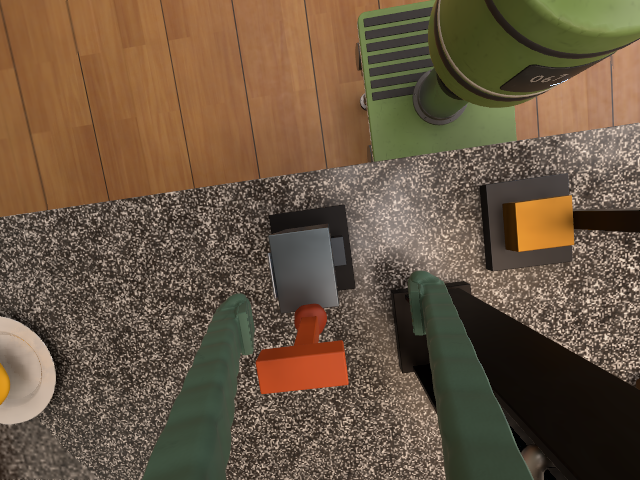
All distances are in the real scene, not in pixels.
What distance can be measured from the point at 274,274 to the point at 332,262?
0.088 m

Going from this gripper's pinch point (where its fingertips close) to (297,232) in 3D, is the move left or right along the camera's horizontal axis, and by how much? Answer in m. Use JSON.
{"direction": "left", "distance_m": 0.041}

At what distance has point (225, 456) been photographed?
98 mm

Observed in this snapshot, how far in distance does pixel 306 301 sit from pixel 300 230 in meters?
0.106

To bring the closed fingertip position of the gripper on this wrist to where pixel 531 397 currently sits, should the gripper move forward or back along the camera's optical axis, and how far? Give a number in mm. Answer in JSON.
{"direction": "forward", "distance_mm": 22}

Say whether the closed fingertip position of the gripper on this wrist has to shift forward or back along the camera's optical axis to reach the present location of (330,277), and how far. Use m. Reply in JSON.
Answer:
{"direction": "forward", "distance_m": 0.159}

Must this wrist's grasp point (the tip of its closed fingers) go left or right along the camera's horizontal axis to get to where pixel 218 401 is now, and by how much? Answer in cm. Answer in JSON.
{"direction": "left", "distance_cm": 4.8}

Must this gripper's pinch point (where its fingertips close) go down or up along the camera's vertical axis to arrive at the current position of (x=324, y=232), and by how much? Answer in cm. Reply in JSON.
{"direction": "up", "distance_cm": 6.7}

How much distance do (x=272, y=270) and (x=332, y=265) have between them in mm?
88

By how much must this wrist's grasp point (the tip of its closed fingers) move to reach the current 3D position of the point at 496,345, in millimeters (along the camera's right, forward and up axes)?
(221, 113, -81)

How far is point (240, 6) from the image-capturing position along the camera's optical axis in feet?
4.662

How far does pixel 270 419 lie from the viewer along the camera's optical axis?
0.652m

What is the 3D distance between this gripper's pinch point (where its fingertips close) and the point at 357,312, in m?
0.415

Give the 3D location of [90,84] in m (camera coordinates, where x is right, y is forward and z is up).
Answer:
(-1.306, 1.489, 0.885)

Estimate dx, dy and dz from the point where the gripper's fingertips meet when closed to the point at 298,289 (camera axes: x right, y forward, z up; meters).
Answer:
(-0.040, 0.162, -0.017)

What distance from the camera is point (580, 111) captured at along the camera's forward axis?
4.631ft

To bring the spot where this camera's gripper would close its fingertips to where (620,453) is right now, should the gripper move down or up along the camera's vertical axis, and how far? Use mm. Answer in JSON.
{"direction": "down", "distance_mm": 97}

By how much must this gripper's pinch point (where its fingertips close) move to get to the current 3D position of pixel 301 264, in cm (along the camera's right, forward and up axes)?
(-3.6, 15.9, 2.0)

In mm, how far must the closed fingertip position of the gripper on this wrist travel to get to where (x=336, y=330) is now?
429

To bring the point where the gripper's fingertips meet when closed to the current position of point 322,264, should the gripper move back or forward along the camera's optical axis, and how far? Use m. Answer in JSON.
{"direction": "forward", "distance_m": 0.157}
